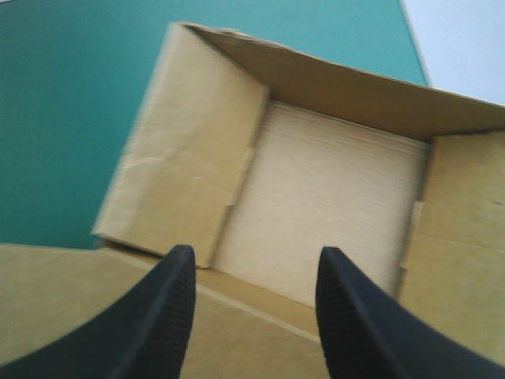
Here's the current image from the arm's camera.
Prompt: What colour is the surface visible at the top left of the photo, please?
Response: teal green

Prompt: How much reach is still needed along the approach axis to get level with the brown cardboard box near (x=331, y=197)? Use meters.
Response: 0.235 m

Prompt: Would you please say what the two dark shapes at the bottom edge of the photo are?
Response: gripper fingers

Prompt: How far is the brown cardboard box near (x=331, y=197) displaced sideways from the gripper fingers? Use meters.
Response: right: 0.073 m

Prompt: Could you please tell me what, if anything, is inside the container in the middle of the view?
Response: Nothing can be seen inside the container.

